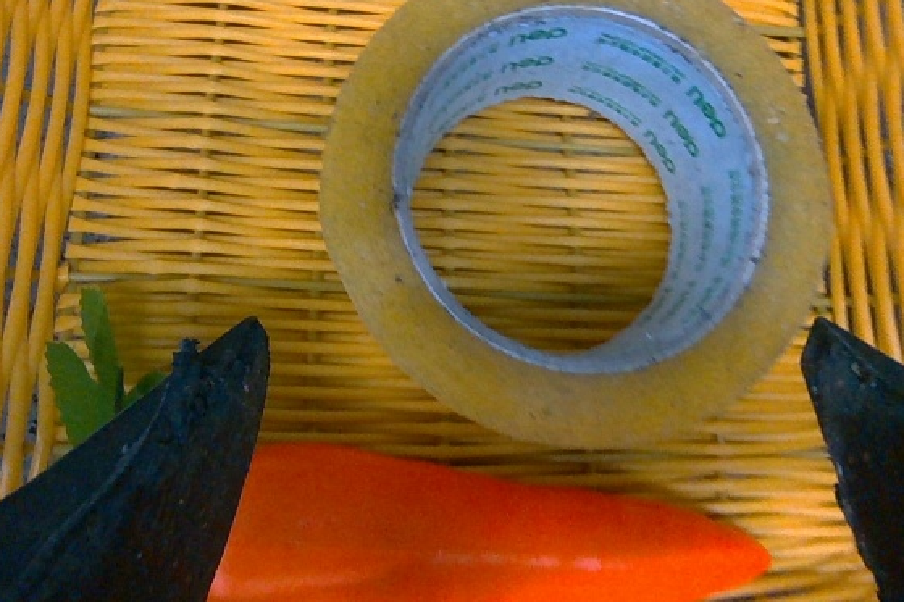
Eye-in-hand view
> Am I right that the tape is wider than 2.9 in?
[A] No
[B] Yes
B
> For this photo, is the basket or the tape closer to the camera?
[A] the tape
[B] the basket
A
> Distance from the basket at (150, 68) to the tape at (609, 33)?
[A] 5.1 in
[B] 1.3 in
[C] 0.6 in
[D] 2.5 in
A
